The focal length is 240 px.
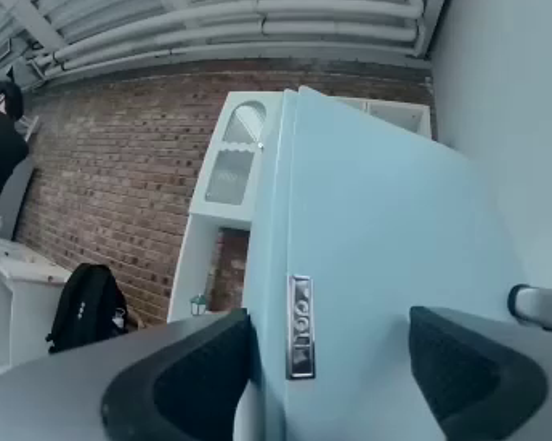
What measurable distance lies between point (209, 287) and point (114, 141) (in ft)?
4.845

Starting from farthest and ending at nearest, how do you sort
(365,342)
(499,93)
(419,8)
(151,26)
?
(151,26) > (419,8) > (499,93) > (365,342)

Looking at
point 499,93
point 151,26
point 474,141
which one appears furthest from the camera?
point 151,26

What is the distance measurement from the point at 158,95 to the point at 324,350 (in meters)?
2.311

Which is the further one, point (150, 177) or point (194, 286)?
point (150, 177)

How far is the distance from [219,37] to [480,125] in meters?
1.854

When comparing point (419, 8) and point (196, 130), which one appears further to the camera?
point (196, 130)

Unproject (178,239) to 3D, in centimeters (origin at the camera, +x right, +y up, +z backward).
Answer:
(-57.7, -12.0, -146.2)

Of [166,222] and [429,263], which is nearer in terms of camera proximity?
[429,263]

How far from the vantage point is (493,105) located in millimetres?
612

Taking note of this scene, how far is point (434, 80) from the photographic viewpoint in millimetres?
1257

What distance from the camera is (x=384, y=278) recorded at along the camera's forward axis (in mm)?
97

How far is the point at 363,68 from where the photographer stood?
141.6 centimetres

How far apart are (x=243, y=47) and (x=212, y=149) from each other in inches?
40.79

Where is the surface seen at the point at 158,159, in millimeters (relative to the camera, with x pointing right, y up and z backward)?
(-841, 405, -1660)

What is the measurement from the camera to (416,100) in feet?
4.127

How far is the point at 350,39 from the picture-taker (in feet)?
4.261

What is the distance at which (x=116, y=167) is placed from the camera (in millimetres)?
1769

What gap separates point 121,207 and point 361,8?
202.1 centimetres

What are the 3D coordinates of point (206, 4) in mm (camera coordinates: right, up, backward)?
(-677, 1730, -1565)

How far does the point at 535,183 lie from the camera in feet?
1.394

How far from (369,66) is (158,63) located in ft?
6.345

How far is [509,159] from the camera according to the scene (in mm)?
542
